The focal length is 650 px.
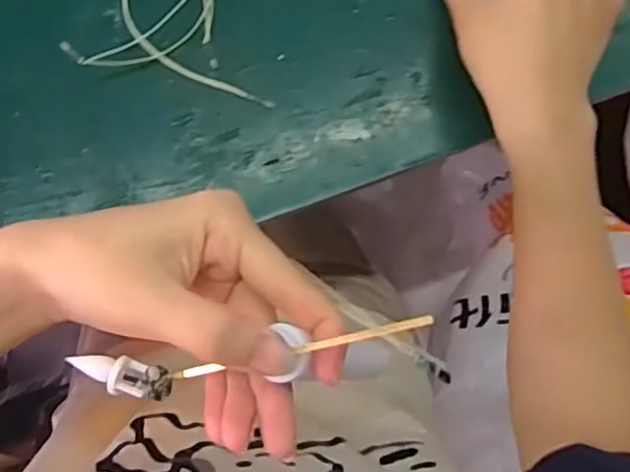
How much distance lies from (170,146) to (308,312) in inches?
7.73

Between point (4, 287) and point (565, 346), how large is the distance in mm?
286

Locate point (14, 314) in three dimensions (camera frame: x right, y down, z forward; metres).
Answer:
(-0.129, 0.034, 0.259)

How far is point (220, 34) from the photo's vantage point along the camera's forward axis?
0.391 meters

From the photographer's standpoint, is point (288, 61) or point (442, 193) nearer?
point (288, 61)

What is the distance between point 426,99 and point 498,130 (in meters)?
0.061

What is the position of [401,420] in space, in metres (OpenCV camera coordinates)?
(0.064, 0.146, 0.530)

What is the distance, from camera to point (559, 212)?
1.152 feet

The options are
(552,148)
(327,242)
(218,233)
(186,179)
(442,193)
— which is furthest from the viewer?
(442,193)

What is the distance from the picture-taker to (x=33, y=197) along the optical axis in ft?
1.242

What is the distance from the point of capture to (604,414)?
0.372 m

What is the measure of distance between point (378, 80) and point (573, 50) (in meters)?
0.102

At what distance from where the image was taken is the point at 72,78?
38.4 cm

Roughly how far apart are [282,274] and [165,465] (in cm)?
21.3

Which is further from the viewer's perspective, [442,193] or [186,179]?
[442,193]

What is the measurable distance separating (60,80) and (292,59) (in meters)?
0.145

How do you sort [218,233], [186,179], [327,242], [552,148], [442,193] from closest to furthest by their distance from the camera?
1. [218,233]
2. [552,148]
3. [186,179]
4. [327,242]
5. [442,193]

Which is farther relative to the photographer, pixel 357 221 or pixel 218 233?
pixel 357 221

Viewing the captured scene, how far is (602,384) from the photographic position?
1.216 ft

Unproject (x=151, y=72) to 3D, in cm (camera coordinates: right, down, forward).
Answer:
(-10.2, -10.1, 38.6)

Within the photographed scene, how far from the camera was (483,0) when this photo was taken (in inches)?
14.32

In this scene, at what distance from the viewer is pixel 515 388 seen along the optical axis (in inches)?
15.72

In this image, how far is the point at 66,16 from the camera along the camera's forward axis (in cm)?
39.0
